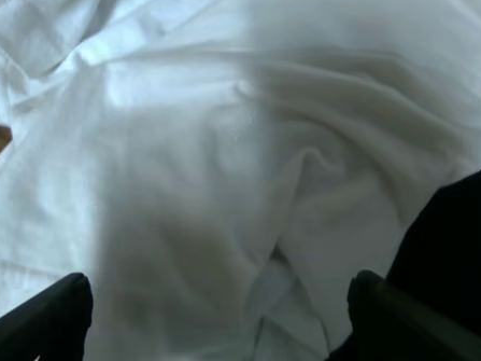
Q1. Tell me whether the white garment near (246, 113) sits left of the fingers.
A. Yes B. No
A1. B.

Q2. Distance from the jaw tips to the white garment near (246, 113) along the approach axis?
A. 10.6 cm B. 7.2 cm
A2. B.

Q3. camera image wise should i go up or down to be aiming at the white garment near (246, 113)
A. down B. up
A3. B.

